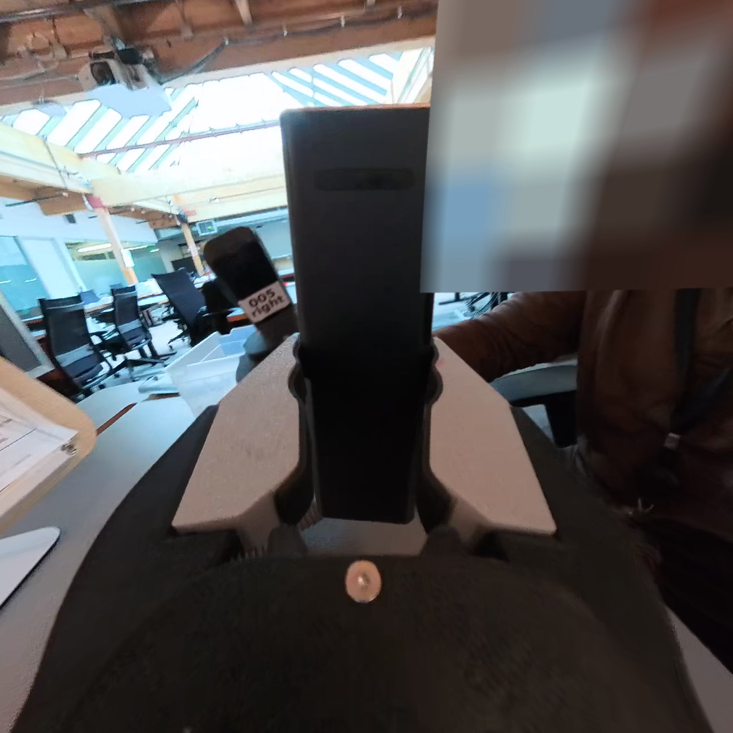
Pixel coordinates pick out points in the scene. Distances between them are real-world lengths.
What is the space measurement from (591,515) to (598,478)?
39.4 centimetres

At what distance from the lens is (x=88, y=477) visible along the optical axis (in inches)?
15.74

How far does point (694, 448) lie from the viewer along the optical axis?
27.4cm

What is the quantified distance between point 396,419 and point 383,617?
8.0 centimetres

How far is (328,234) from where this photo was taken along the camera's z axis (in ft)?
0.308

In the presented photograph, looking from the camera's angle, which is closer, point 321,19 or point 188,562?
point 188,562

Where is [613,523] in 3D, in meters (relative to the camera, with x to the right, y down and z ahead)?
(0.050, 0.032, 0.062)

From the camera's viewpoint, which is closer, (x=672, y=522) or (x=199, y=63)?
(x=672, y=522)

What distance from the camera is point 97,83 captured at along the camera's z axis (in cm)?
264.5

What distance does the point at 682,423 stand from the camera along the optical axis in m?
0.284

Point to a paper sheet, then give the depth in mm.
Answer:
(31, 436), 277 mm

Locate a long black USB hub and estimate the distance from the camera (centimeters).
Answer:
(357, 246), 9.5 centimeters

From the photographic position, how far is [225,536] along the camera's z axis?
0.196 feet

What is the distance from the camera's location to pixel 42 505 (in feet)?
1.180

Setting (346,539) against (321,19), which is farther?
(321,19)

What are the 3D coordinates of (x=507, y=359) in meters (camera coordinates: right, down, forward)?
(0.201, -0.010, 0.439)

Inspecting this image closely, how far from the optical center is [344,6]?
10.463ft

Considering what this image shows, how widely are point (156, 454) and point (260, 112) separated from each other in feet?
20.746

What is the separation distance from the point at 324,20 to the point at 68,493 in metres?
4.739
